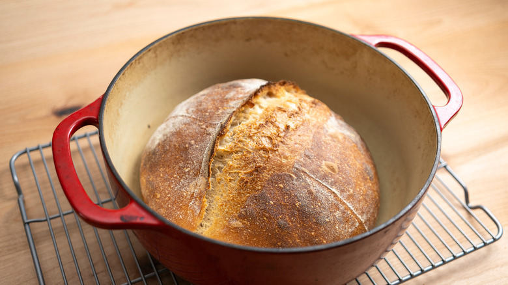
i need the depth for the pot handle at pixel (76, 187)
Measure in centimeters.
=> The camera is 41.8 centimeters from the pot handle at pixel (76, 187).
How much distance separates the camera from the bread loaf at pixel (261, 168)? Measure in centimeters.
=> 47.6 centimeters or so.
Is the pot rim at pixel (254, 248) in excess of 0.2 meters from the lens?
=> yes
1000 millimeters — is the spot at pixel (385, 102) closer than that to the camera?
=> yes
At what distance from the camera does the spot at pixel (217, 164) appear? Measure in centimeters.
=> The camera is 48.6 centimeters from the spot at pixel (217, 164).
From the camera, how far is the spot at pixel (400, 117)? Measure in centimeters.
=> That's 55.5 centimeters.
